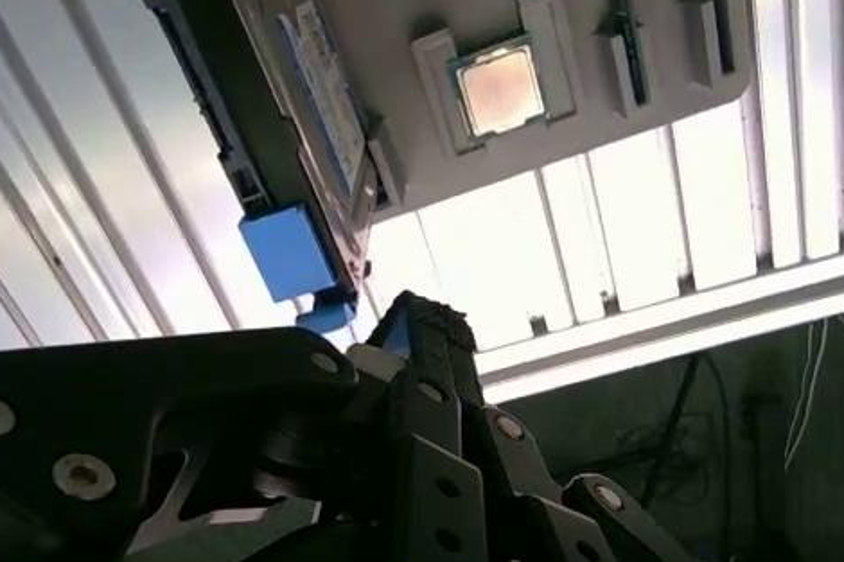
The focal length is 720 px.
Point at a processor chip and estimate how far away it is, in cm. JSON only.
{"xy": [500, 94], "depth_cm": 31.3}
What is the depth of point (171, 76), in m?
0.335
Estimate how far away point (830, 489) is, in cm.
148.4
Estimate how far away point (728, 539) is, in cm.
156.5
